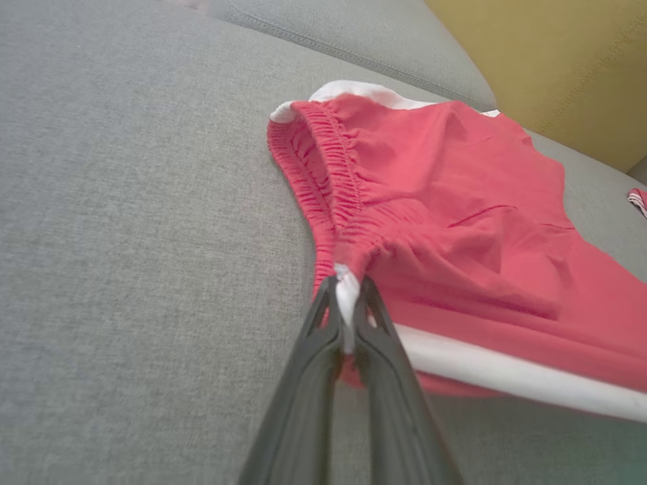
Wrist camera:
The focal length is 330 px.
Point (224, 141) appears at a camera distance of 21.0 cm.
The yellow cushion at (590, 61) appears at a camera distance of 52.8 cm.
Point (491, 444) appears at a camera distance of 14.9 cm.
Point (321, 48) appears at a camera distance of 52.3 cm.
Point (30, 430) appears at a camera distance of 10.7 cm.
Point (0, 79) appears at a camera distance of 19.2 cm.
